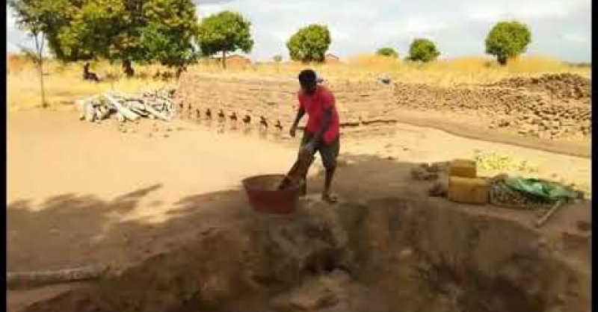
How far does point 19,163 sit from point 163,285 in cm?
552

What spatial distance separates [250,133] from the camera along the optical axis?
39.0 ft

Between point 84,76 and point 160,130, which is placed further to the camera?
point 84,76

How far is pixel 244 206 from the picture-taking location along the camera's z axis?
6668mm

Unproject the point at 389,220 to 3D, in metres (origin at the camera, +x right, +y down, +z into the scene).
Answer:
(1.08, 0.77, 6.79)

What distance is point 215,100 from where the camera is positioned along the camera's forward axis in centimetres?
1309

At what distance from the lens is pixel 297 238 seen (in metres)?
6.06

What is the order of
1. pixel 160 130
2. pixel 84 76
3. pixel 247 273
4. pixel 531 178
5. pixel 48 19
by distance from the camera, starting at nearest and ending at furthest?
pixel 247 273
pixel 531 178
pixel 160 130
pixel 48 19
pixel 84 76

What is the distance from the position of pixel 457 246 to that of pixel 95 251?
149 inches

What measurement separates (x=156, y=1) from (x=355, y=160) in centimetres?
1855

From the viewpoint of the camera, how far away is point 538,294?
549cm

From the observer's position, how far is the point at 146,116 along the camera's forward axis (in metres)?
14.8

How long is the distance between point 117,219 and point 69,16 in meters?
21.4

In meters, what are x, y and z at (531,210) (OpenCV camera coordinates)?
(2.64, 0.62, 6.45)

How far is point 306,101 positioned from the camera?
620 centimetres

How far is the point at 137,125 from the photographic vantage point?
1384 centimetres

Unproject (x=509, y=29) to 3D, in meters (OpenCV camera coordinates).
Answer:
(12.03, -7.24, 32.47)

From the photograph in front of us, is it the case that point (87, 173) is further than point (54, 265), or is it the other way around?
point (87, 173)

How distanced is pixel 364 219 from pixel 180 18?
21325mm

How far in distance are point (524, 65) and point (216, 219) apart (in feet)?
91.9

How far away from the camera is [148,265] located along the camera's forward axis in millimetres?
5031

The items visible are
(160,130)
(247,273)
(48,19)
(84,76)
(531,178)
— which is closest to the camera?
(247,273)

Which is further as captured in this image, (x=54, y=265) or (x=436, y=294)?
(x=436, y=294)
